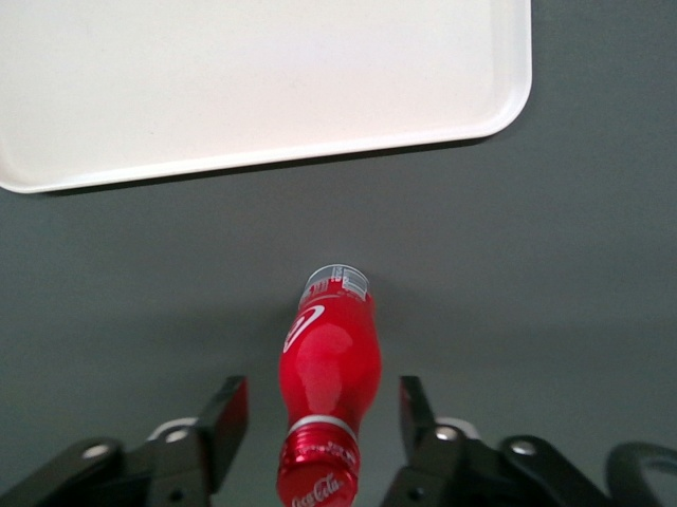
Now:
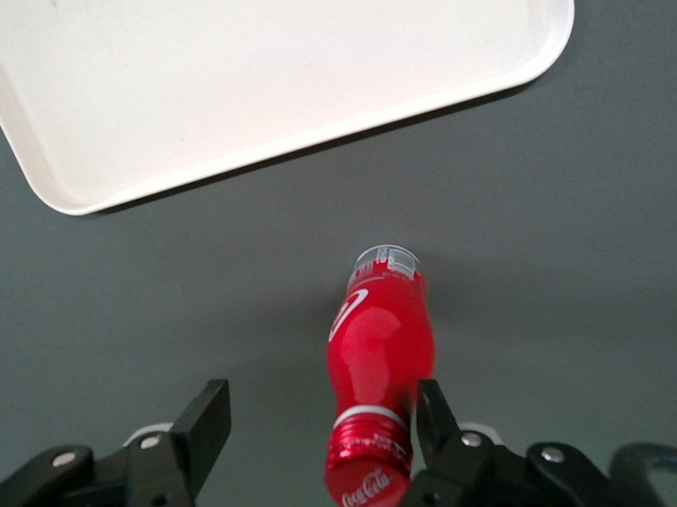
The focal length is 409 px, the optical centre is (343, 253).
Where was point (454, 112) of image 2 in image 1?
[419, 151]
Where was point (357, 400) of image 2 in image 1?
[310, 410]
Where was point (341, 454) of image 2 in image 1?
[296, 460]
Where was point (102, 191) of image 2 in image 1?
[53, 172]
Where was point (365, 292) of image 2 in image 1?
[321, 308]
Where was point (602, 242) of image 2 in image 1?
[532, 286]
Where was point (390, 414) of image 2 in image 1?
[342, 424]
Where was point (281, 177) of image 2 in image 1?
[248, 187]
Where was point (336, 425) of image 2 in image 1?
[291, 432]
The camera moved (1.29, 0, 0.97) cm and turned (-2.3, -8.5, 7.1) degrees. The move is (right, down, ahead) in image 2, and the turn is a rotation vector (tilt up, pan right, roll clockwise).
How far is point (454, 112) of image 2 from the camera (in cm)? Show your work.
Match in image 1: (419, 151)
Lens distortion: small
Without the rotation = (419, 151) rotated by (2.3, 8.5, -7.1) degrees = (470, 116)
Parallax in x = 470 − 454 = 16 px
Pixels from centre = 470 − 343 = 127 px
Depth = (focal length × move right − pixels from centre × move ahead) / parallax = (409 × 1.29 − 127 × 0.97) / 16 = (527.61 − 123.19) / 16 = 404.42 / 16 = 25.3 cm
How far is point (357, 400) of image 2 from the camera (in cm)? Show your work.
Match in image 1: (310, 410)
Lens distortion: small
Without the rotation = (310, 410) rotated by (2.3, 8.5, -7.1) degrees = (389, 391)
Parallax in x = 389 − 357 = 32 px
Pixels from centre = 389 − 343 = 46 px
Depth = (focal length × move right − pixels from centre × move ahead) / parallax = (409 × 1.29 − 46 × 0.97) / 32 = (527.61 − 44.62) / 32 = 482.99 / 32 = 15.1 cm
